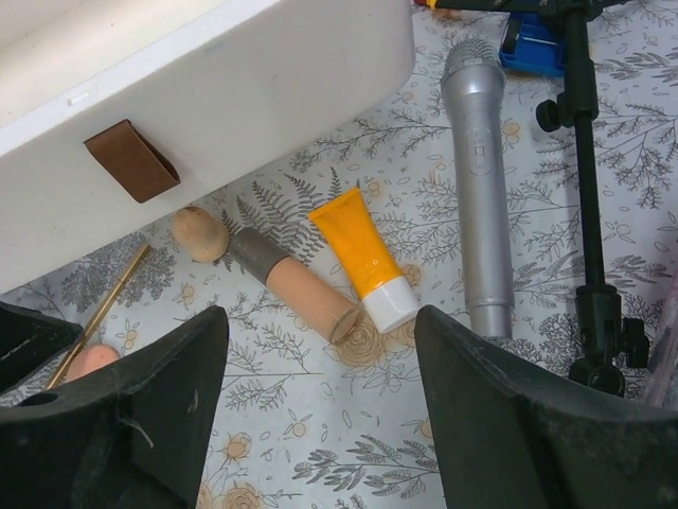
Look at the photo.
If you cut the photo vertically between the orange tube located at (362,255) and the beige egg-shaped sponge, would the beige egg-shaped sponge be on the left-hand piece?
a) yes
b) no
a
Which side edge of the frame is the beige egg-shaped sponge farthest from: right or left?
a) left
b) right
b
